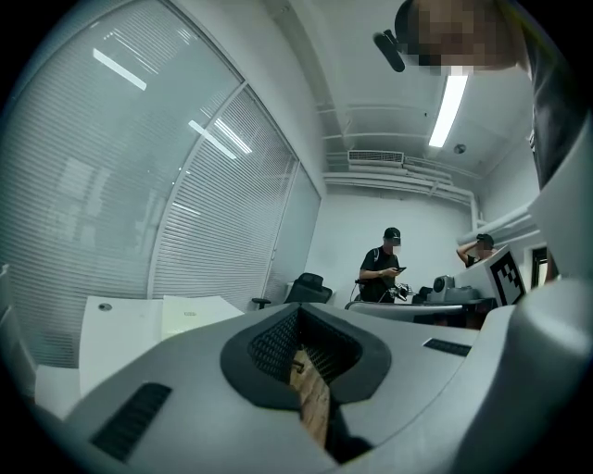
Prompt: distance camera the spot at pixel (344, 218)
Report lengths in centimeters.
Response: 241.9 cm.

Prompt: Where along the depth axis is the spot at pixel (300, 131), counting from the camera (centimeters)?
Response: 152.2 cm.

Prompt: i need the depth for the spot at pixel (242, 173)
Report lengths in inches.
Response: 38.7 in.

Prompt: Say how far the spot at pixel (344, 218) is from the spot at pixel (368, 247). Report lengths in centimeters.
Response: 66.9 cm.

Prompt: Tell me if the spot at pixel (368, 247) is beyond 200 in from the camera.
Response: No.

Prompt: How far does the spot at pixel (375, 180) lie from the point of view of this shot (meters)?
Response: 2.053 m.

